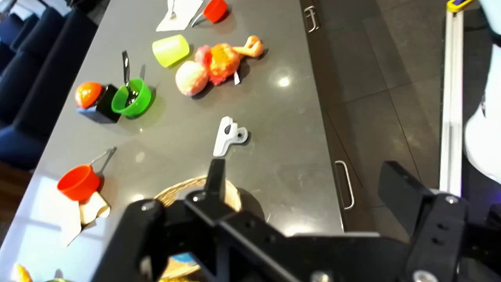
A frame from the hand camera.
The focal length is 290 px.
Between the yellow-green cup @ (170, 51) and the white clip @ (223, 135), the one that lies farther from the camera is the yellow-green cup.
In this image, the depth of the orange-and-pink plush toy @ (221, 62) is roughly 64.6 centimetres.
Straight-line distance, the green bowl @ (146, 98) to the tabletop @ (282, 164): 47.1 centimetres.
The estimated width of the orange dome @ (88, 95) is 8.4 centimetres.
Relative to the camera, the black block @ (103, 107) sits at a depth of 79.6 centimetres.
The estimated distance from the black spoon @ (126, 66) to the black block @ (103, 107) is 14.3 centimetres.
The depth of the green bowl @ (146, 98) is 79.3 centimetres.
